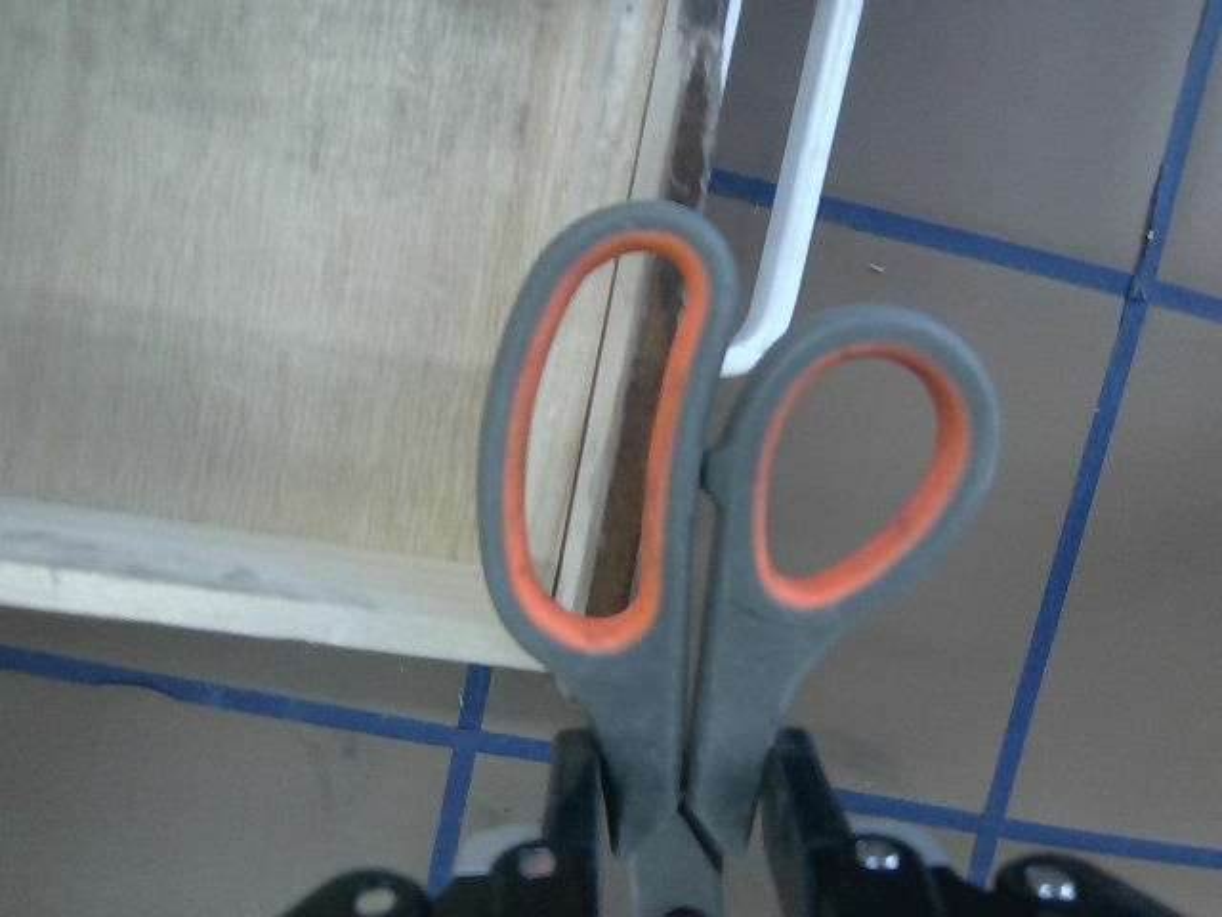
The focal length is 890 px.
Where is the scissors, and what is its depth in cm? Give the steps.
Location: (684, 755)
Edges: (483, 421), (832, 645)
Span in the image = sqrt((832 - 483)^2 + (645 - 421)^2) = 415 px
Actual span: about 6.7 cm
Distance = focal length * actual span / span in the image = 890 * 6.7 / 415 = 14.4 cm
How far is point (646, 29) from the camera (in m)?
0.292
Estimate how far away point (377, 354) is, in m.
0.315
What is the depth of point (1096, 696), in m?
0.404
